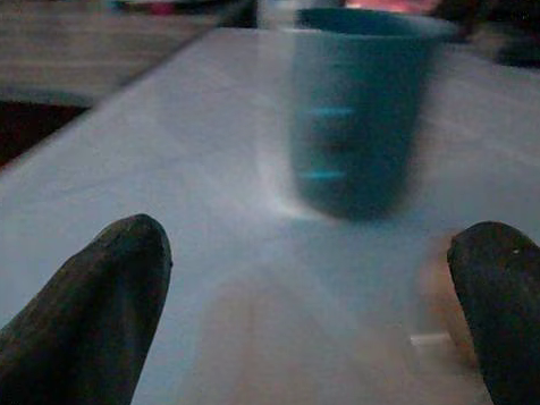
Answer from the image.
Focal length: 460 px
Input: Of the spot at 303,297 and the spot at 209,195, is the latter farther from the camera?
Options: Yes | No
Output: Yes
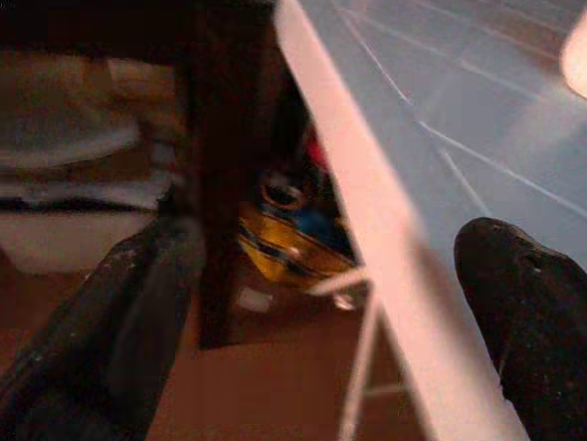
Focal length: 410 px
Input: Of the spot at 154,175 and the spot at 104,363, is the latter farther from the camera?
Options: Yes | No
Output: No
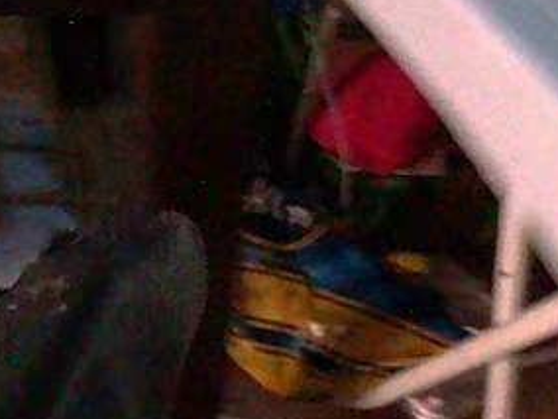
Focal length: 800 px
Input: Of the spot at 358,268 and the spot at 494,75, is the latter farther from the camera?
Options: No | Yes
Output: No
